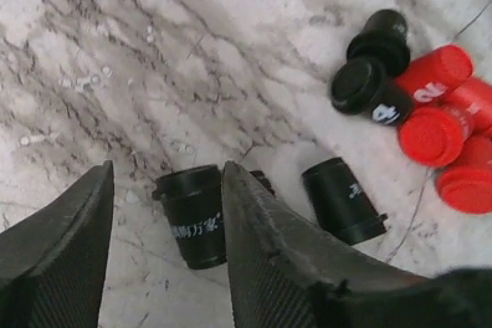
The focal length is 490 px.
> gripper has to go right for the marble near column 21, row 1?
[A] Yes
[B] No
B
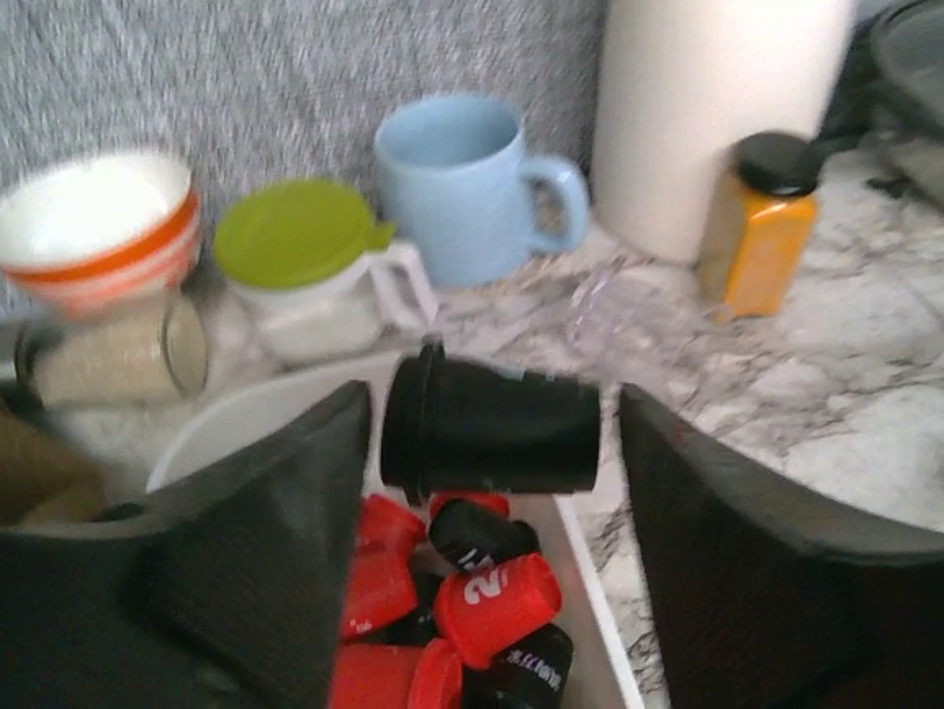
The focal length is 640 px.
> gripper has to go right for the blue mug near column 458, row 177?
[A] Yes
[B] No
B
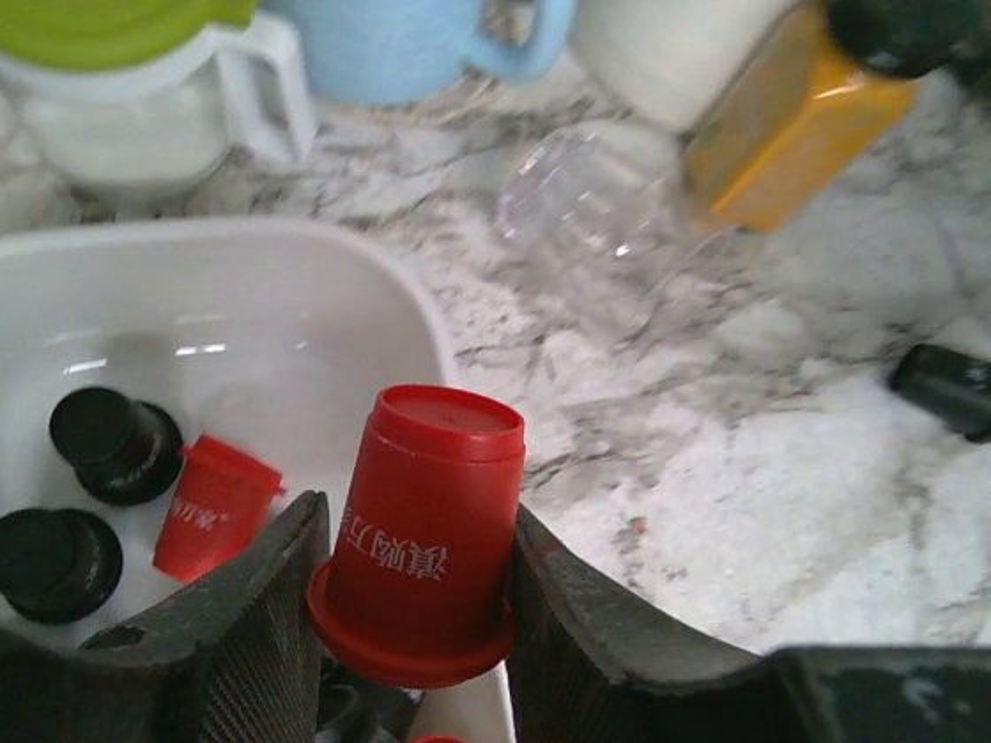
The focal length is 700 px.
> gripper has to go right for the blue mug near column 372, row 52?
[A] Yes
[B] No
B
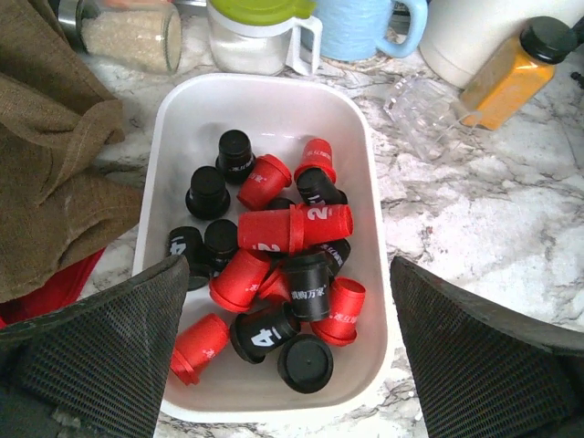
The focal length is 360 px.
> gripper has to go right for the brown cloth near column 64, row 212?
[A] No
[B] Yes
A
